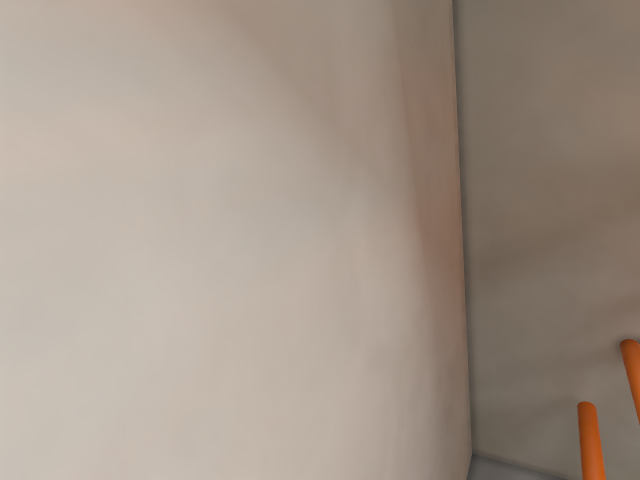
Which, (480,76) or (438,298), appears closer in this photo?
(438,298)

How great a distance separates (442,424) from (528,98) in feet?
3.72

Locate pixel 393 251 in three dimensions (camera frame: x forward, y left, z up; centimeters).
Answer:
(89.3, -16.4, -2.6)

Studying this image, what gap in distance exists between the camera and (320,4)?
0.60 m

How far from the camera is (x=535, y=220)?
145.0 cm

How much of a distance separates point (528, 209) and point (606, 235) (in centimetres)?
25.5

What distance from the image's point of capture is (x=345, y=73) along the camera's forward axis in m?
0.67

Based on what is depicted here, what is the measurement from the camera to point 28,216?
26.7cm

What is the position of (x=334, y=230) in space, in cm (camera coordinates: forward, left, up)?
(64.7, -2.3, 1.5)

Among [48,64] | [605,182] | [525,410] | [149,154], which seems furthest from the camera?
[525,410]

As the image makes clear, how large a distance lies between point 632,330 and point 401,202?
3.632 ft

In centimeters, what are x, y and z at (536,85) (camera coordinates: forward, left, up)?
(132.2, -71.6, 51.1)

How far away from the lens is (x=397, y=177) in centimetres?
90.8

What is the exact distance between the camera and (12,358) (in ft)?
0.86

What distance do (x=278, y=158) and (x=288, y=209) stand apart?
2.68 inches

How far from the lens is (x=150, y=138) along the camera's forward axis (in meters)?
0.35

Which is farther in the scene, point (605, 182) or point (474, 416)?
point (474, 416)

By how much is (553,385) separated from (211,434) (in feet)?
5.36

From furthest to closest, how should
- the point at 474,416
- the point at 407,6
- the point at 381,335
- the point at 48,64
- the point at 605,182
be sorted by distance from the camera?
1. the point at 474,416
2. the point at 605,182
3. the point at 407,6
4. the point at 381,335
5. the point at 48,64

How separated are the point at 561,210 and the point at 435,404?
799 millimetres

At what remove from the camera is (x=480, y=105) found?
1419 mm

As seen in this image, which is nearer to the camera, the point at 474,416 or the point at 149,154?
the point at 149,154

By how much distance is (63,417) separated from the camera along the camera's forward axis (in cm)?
28.9
